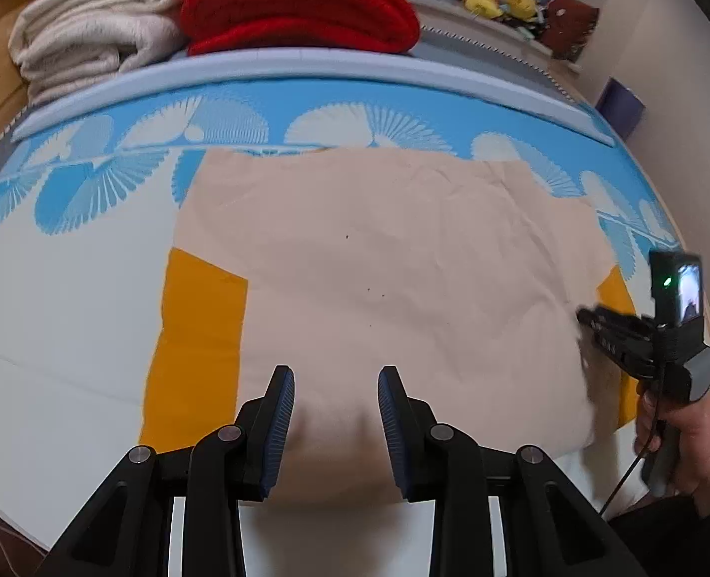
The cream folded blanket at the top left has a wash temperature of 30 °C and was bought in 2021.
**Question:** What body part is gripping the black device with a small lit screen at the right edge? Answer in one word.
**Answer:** Hand

**Question:** i need the depth for the spot at column 250, row 372
Round it.
**Answer:** About 0.24 meters.

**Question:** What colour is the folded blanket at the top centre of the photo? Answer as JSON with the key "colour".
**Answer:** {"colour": "red"}

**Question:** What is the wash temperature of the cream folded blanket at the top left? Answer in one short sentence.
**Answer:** Its wash temperature is 30 °C.

**Question:** Could you estimate how far the spot at column 348, row 360 is from the camera? Round it.
**Answer:** About 0.25 meters.

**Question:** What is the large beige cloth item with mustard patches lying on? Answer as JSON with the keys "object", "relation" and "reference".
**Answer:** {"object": "beige cloth item", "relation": "on", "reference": "white and blue patterned sheet"}

**Question:** Say the depth of the large beige garment @ column 380, row 266. Round it.
**Answer:** About 0.30 meters.

**Question:** How far back from the lens is the spot at column 301, row 314? Round it.
**Answer:** About 0.26 meters.

